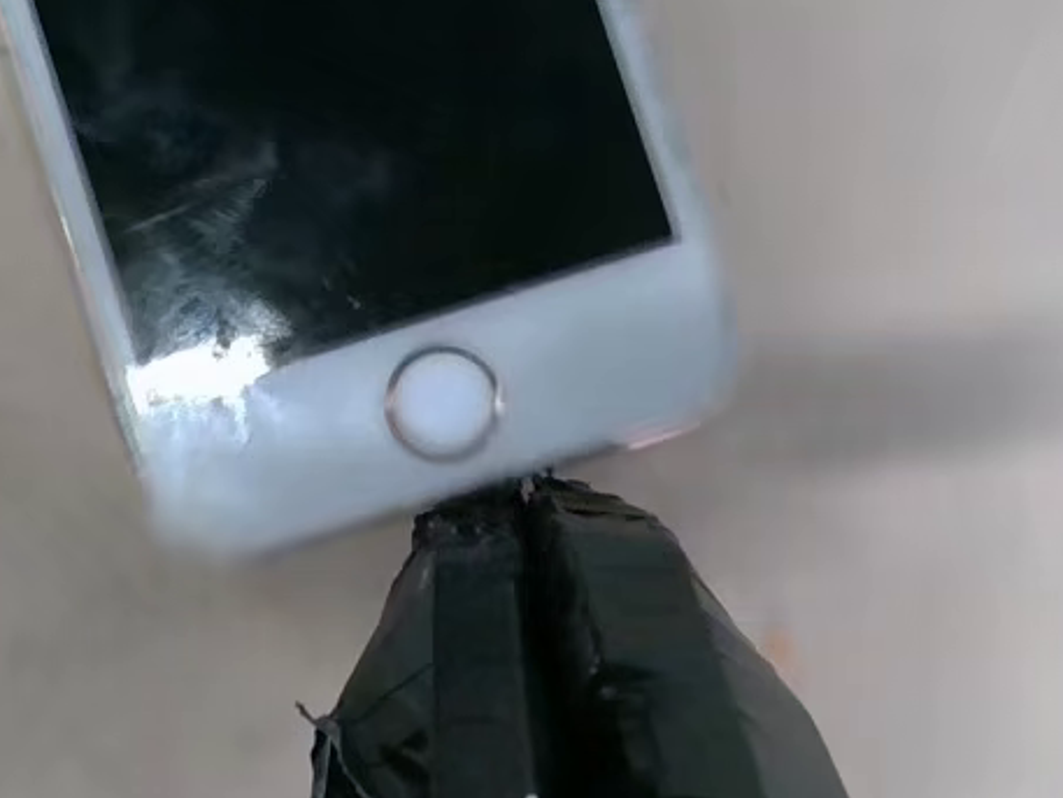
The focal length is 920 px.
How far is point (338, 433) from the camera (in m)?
0.087
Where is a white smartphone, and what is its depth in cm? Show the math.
Position in the image: (380, 208)
Edge pixels: (68, 235), (644, 50)
Size in the image = √((644 − 68)² + (235 − 50)²) = 605 px
Physical size ≈ 5.9 cm
Depth = focal length × physical size ÷ size in the image = 920 × 5.9 ÷ 605 = 9.0 cm
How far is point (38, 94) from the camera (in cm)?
8.7
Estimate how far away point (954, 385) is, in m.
0.121
